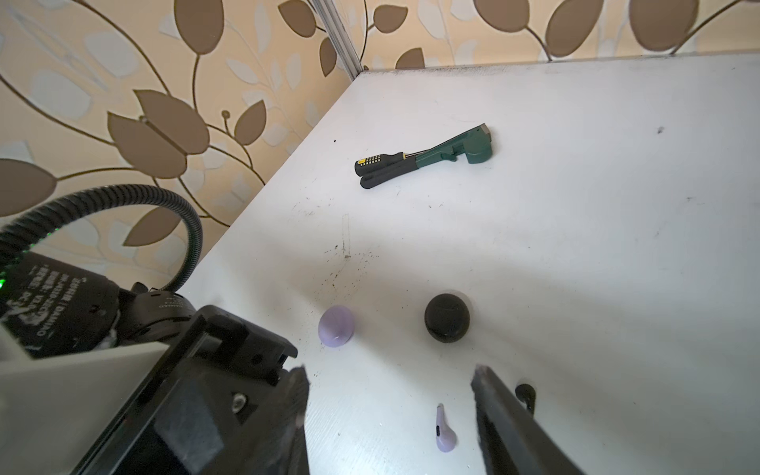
(1) For my lab report, what is the width of the closed lilac case at (337, 327), in mm?
Solution: 48
(2) Test: the closed black case at (446, 317) width greater than 99 millimetres?
Solution: no
(3) The closed black case at (446, 317) vs the lilac earbud, which is nearer the lens?
Solution: lilac earbud
